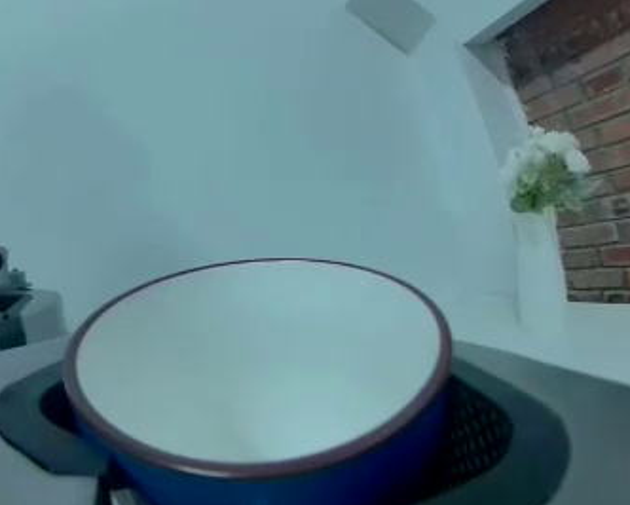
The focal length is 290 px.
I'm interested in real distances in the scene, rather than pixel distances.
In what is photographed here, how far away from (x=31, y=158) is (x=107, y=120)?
15.8 cm

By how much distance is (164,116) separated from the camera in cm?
43.6

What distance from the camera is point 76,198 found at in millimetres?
382

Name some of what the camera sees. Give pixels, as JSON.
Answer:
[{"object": "cup", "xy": [259, 397]}]

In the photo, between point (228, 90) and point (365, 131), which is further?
point (365, 131)

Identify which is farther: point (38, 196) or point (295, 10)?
point (295, 10)

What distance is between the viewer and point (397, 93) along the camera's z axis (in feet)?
2.168

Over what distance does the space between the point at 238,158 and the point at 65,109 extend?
0.347 m

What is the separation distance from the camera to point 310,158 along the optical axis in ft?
1.856

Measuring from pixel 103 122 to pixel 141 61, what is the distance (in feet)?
0.484

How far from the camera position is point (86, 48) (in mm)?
351

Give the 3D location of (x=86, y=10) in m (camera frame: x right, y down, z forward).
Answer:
(-0.467, -0.479, 0.335)

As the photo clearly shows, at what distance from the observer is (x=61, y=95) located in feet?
1.134

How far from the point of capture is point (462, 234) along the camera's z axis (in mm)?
727

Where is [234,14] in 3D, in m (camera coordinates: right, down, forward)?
(-0.168, -0.524, 0.476)

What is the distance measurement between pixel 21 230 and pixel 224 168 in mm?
387

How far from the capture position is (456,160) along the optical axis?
666 millimetres

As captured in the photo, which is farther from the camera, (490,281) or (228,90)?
(490,281)
